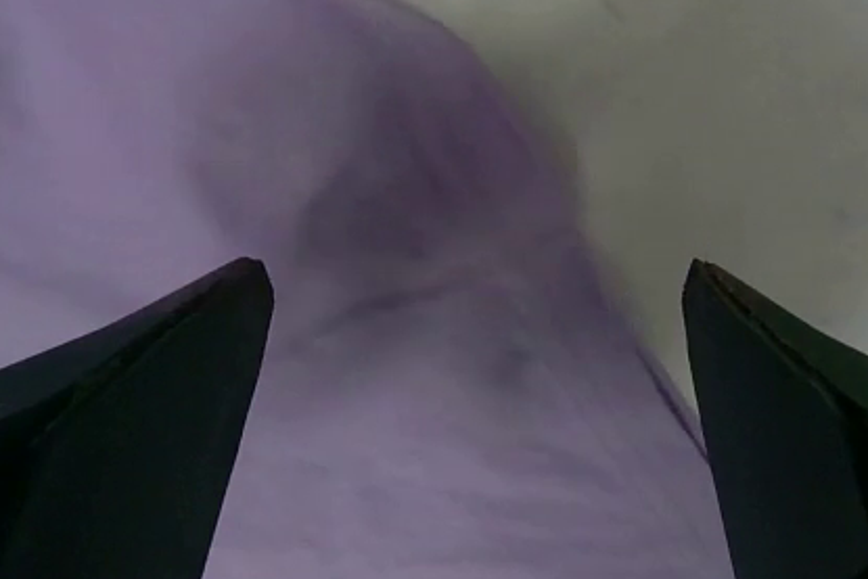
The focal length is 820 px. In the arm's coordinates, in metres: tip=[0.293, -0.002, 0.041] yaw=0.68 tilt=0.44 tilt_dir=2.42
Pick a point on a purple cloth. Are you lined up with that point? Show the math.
Purple cloth: pixel (107, 95)
Spot straight below the gripper: (493, 205)
Offset right in the image ≈ -0.080 m
Offset up in the image ≈ 0.024 m
Image right, in the arm's axes = (cos(yaw), sin(yaw)) = (cos(0.68), sin(0.68)) = (0.778, 0.629)
Image up, in the arm's axes = (-sin(yaw), cos(yaw)) = (-0.629, 0.778)
Move = offset right × image right + offset up × image up = -0.080 × (0.778, 0.629) + 0.024 × (-0.629, 0.778) = (-0.077, -0.032) m
New position = tip + move = (0.293, -0.002) + (-0.077, -0.032) = (0.216, -0.034) m
Distance to move = √((-0.077)² + (-0.032)²) = 0.083 m
Lined up (within 0.02 m)? 0.083 ≥ 0.02, so no
